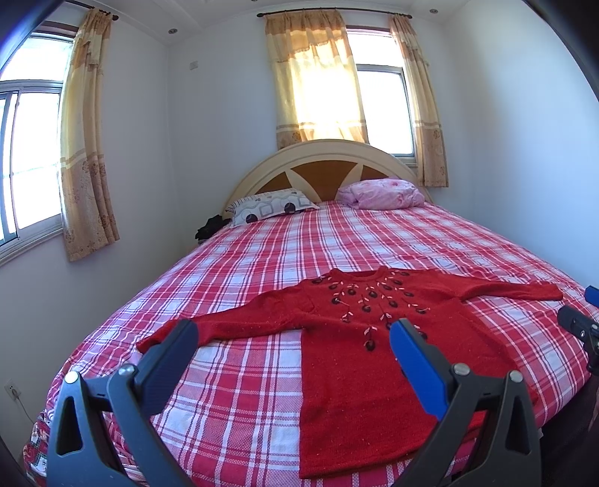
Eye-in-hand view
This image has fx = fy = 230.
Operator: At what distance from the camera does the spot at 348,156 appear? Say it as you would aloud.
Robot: one hundred seventy-eight centimetres
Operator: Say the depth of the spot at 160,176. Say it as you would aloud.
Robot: one hundred seventy-seven centimetres
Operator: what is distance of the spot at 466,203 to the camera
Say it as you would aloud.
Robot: one hundred seventy-eight centimetres
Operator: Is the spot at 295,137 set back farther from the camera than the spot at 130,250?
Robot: yes
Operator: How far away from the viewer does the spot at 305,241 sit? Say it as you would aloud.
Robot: ninety-eight centimetres
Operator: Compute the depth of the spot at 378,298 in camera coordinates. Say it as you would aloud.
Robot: fifty-one centimetres
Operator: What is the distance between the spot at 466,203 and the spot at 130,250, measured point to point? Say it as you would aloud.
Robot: three hundred one centimetres
